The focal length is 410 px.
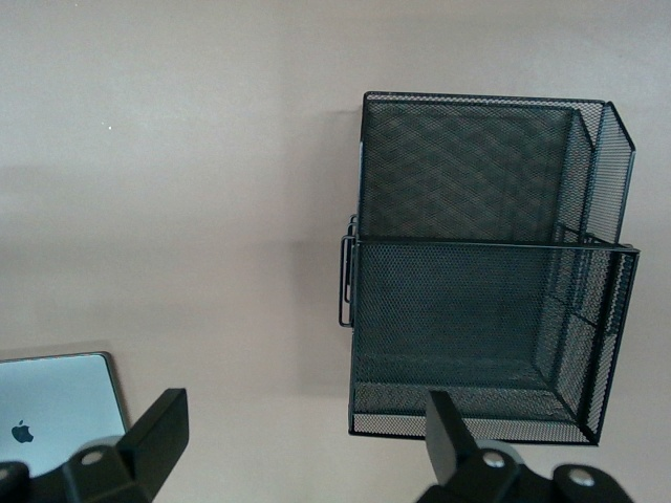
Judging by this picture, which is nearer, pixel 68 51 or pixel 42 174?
pixel 68 51

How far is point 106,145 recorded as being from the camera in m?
0.49

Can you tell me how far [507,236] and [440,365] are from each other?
0.618ft

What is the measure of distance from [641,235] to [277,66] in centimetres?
48.3

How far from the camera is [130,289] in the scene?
0.54m

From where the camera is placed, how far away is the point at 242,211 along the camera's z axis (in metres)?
0.51

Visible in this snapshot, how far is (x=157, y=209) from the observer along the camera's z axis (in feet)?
1.67

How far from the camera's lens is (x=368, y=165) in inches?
19.12

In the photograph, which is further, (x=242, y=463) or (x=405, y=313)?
(x=242, y=463)

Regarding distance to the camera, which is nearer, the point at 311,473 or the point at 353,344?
the point at 353,344

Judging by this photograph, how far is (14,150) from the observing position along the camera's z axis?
1.638 feet

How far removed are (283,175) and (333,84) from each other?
12.1 cm

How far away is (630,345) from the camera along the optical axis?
525mm

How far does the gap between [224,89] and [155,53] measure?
0.292 feet

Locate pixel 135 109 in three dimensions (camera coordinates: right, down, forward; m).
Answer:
(-0.243, -0.173, 0.483)

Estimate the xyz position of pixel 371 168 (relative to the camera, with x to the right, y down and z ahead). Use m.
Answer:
(0.040, -0.102, 0.487)

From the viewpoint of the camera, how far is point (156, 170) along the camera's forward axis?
49.9 centimetres

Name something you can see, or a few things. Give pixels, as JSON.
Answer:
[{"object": "black mesh basket", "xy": [493, 272]}]
